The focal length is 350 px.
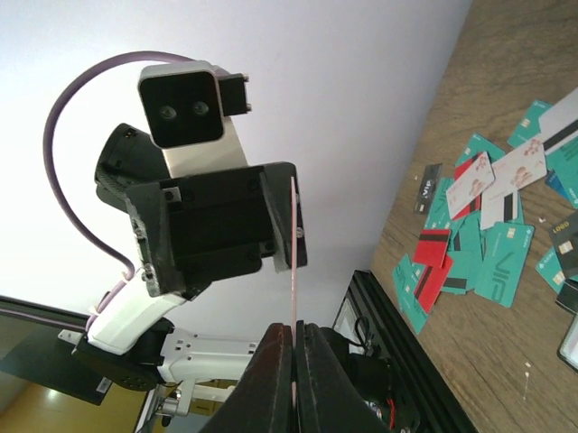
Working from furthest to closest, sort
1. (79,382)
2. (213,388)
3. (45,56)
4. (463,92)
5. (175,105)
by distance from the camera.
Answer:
(213,388)
(79,382)
(45,56)
(463,92)
(175,105)

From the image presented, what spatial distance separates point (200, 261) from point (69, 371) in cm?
80.4

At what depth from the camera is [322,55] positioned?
676 millimetres

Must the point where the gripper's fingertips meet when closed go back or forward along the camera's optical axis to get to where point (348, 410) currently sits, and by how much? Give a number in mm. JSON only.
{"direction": "back", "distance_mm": 42}

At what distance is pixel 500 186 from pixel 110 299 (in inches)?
19.66

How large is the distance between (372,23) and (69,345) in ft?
3.23

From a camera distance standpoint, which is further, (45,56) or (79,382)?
(79,382)

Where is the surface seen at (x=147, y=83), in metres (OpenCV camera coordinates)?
(-0.073, -0.070, 0.184)

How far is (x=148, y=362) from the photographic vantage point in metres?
0.47

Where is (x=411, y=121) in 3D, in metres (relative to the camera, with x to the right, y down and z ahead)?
(0.253, -0.194, 0.716)

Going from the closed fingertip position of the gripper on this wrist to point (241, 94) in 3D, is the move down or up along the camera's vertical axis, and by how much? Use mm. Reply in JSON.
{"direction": "up", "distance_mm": 106}

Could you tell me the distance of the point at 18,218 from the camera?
747 millimetres

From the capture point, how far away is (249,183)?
8.59 inches

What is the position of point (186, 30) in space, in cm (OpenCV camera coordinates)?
(-18.8, -34.8, 65.1)

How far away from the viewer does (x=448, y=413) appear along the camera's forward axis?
1.300 ft

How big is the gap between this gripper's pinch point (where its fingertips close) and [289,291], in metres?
0.74

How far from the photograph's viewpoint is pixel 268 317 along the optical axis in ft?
2.78

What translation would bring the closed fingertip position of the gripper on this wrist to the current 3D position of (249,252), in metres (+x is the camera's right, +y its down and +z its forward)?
(-0.026, -0.012, 0.131)

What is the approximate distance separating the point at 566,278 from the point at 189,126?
0.33 meters

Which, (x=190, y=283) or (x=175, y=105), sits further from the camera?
(x=190, y=283)

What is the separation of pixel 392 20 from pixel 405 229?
1.307 feet

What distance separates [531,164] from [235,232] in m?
0.34

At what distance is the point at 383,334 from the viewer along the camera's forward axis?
22.67 inches

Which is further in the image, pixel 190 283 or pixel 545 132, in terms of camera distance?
pixel 545 132

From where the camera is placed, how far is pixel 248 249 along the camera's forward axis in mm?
226

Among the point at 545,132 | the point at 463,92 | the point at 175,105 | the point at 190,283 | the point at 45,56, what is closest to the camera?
the point at 175,105

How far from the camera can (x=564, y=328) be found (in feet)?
0.96
